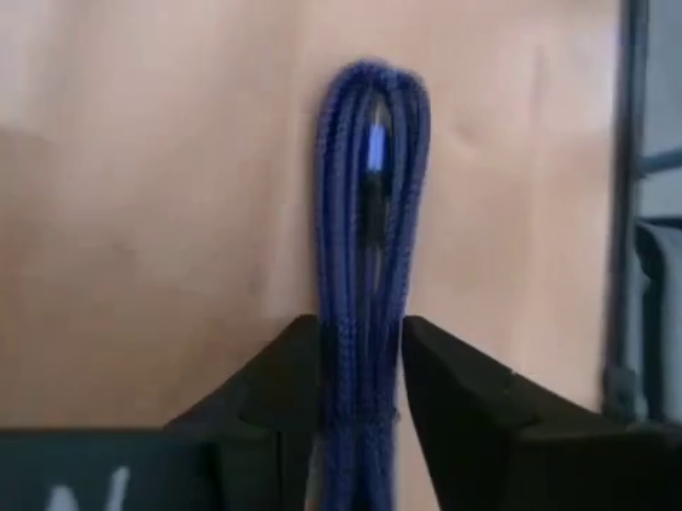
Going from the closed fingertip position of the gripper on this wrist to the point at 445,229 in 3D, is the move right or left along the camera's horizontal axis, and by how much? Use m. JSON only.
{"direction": "right", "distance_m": 0.027}

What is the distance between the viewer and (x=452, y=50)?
148 millimetres

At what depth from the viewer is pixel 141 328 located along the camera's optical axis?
90 mm

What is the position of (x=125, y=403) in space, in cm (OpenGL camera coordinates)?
(-4.2, -2.9, -8.8)

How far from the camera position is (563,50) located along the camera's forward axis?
18.8cm

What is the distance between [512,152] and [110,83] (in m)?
0.13

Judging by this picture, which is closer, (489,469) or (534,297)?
(489,469)

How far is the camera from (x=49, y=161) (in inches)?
3.21

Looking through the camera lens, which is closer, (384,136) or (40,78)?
(40,78)

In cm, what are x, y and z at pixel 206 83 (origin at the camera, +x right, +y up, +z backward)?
(-3.0, 3.8, -10.0)

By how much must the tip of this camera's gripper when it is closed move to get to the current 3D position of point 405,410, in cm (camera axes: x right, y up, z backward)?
(1.2, -2.1, -1.1)

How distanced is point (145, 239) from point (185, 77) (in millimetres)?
36

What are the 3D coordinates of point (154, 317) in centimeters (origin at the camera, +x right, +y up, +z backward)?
(-3.8, -1.3, -9.1)

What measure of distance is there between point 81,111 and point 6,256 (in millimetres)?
30

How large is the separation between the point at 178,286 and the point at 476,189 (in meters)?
0.10

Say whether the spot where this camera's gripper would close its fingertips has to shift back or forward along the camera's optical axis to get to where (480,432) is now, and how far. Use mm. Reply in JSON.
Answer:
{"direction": "back", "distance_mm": 43}

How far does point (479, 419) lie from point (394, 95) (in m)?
0.08

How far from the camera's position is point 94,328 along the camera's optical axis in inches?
3.35

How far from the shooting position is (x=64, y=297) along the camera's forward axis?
8.2 centimetres

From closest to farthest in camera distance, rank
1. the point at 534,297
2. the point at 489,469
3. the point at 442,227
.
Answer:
the point at 489,469 → the point at 442,227 → the point at 534,297

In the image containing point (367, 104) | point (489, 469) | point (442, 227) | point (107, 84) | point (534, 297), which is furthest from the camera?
point (534, 297)

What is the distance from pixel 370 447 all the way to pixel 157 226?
0.07 metres

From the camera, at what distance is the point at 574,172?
0.19 metres

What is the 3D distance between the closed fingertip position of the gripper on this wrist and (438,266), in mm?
43

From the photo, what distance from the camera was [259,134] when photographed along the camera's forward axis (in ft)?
0.35

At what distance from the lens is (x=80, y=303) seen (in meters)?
0.08

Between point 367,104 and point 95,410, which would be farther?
point 367,104
